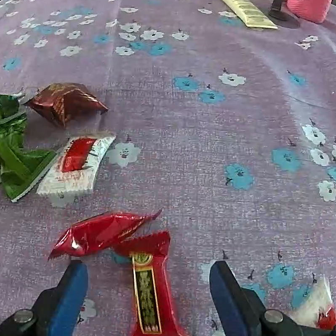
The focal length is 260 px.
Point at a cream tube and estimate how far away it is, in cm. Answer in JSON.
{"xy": [244, 6], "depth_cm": 29.4}
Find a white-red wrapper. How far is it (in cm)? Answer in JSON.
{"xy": [318, 305], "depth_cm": 13.0}
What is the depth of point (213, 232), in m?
0.17
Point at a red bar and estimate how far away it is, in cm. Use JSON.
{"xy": [152, 297], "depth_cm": 13.2}
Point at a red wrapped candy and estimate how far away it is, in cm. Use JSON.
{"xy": [104, 233], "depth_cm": 14.0}
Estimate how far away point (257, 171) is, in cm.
18.4
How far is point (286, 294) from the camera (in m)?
0.14
